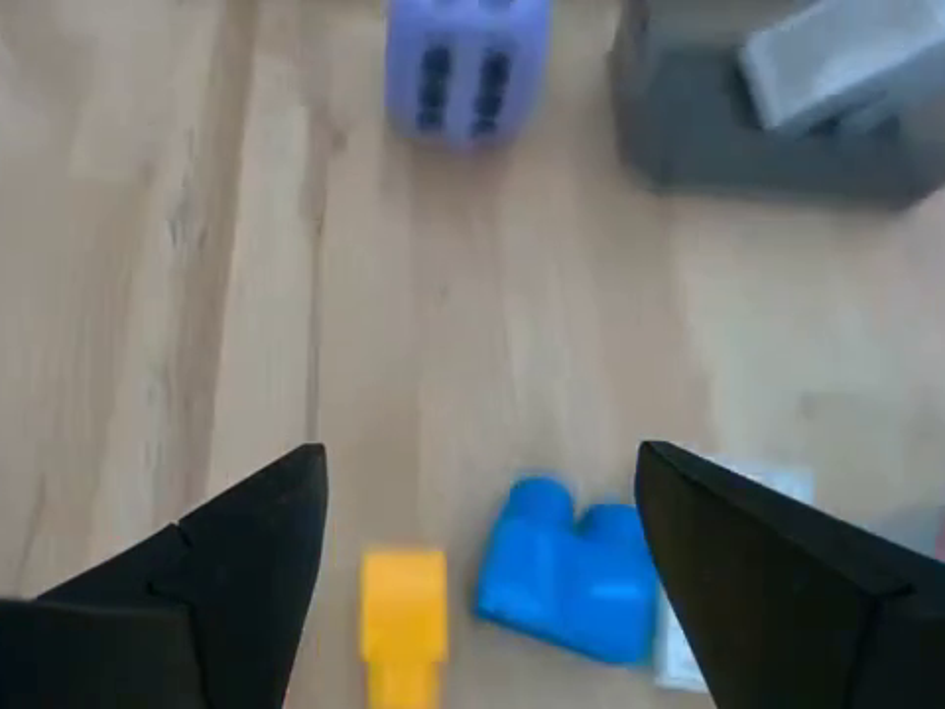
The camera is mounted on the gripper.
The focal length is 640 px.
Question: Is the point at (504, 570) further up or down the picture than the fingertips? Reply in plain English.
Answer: In the picture, the point at (504, 570) appears further down.

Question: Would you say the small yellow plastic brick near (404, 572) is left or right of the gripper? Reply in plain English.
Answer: To line up with the small yellow plastic brick near (404, 572), the gripper must shift left.

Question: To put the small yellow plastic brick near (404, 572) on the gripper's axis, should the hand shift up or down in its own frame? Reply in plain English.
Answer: In gripper coordinates, the vertical direction toward the small yellow plastic brick near (404, 572) is down.

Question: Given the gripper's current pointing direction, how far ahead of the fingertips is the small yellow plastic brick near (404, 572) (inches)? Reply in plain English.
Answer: The gripper's remaining advance to be level with the small yellow plastic brick near (404, 572) is 3.8 in.

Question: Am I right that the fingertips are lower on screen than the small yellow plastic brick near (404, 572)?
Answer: No.

